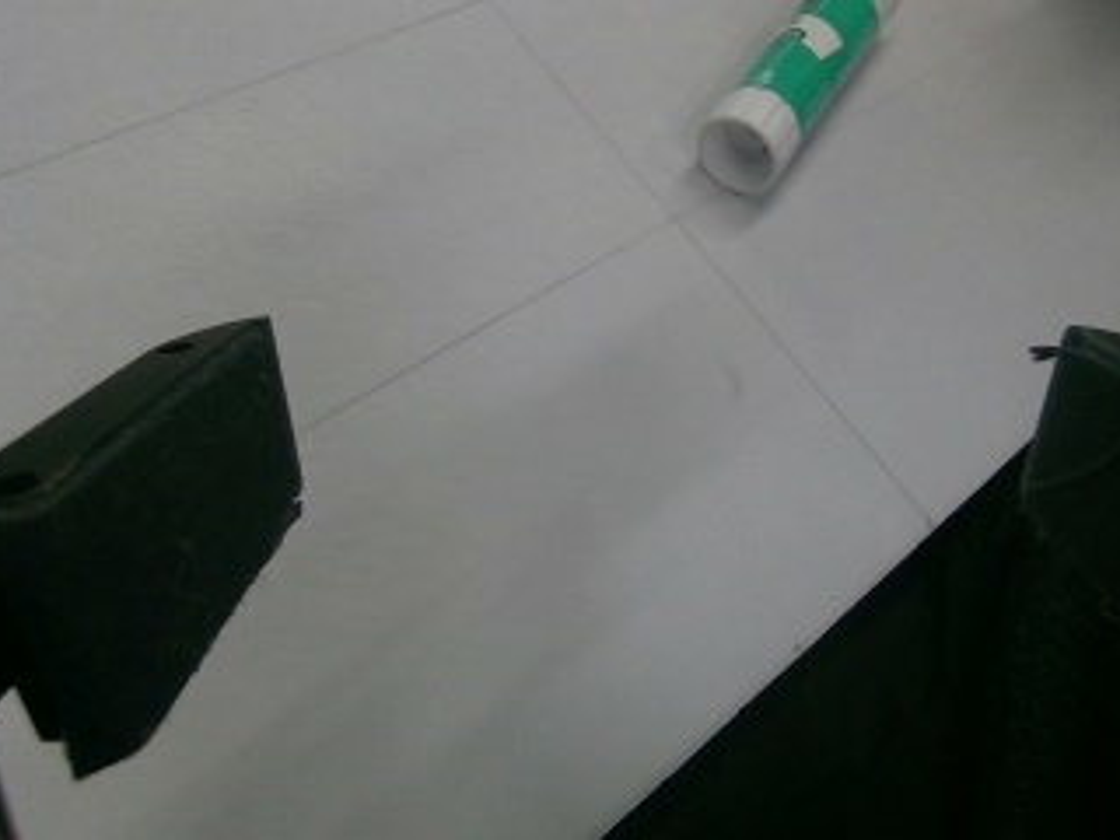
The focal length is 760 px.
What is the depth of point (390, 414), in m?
0.17
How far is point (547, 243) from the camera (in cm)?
20.0
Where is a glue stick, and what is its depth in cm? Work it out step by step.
Location: (789, 75)
Endpoints: (760, 61), (829, 109)
Apparent span = √((829 - 760)² + (109 - 61)²) = 84 px
Physical span ≈ 2.4 cm
Distance from the camera = focal length × physical span / apparent span = 760 × 2.4 / 84 = 21.7 cm
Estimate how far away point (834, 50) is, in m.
0.21
